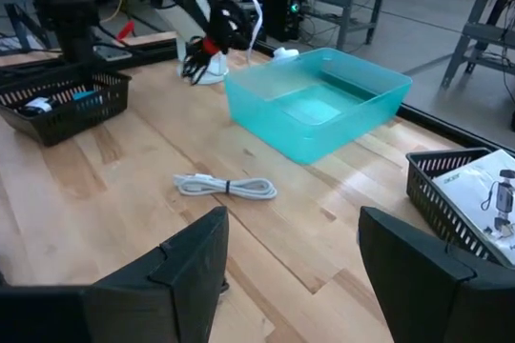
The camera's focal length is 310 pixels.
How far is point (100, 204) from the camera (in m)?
0.334
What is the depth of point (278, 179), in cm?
38.7
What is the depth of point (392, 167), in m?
0.422
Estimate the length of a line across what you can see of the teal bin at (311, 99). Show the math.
Physical size ≈ 28.3 cm
Edges: (241, 125), (411, 81)
Size in the image = √((411 - 241)² + (125 - 81)²) = 176 px
